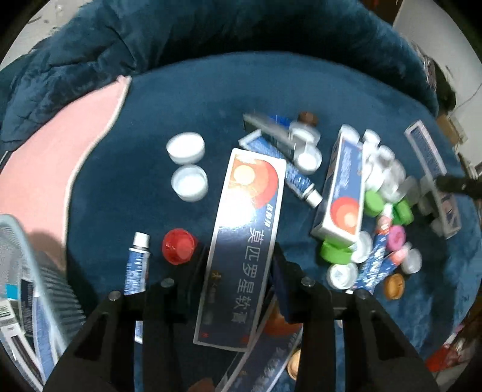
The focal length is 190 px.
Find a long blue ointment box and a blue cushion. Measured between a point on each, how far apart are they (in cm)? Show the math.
Long blue ointment box: pixel (245, 238), depth ≈ 11.0 cm
Blue cushion: pixel (181, 99), depth ≈ 22.2 cm
Difference in the image plane ≈ 18.5 cm
Depth difference = 22.2 − 11.0 = 11.2 cm
Total distance = √(difference in the image plane² + depth difference²) = √(18.5² + 11.2²) = 21.6 cm
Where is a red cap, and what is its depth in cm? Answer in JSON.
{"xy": [179, 246], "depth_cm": 13.4}
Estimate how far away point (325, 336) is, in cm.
4.6
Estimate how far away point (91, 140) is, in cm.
18.6
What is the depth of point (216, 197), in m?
0.160
